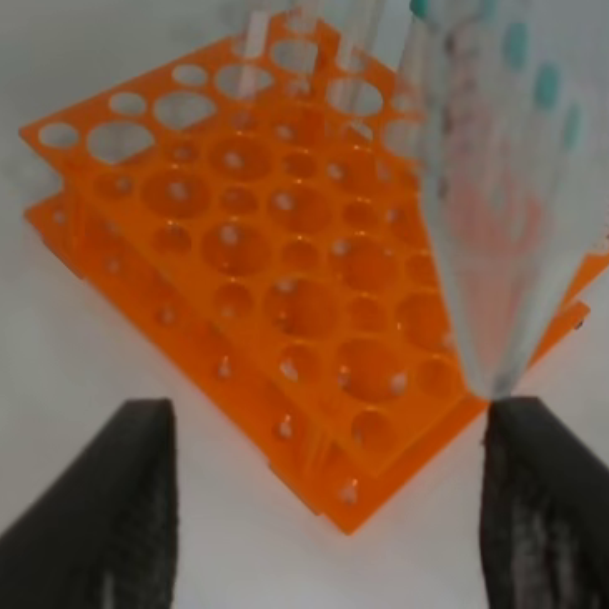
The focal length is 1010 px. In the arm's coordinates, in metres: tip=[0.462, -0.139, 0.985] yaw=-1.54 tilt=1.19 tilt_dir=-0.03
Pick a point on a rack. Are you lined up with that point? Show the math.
Rack: pixel (265, 293)
Where the gripper would land if it went straight down: below the picture
Offset right in the picture: about 0.024 m
Offset up in the picture: about 0.190 m
Picture right, in the arm's axes = (cos(yaw), sin(yaw)) = (cos(-1.54), sin(-1.54)) = (0.031, -1.000)
Picture up, in the arm's axes = (-sin(yaw), cos(yaw)) = (1.000, 0.031)
Move = offset right * picture right + offset up * picture up = 0.024 * (0.031, -1.000) + 0.190 * (1.000, 0.031) = (0.191, -0.018) m
New position = tip + move = (0.462, -0.139) + (0.191, -0.018) = (0.653, -0.157) m
Distance to move = sqrt(0.191^2 + (-0.018)^2) = 0.192 m
Lined up (within 0.02 m)? 0.192 >= 0.02, so no
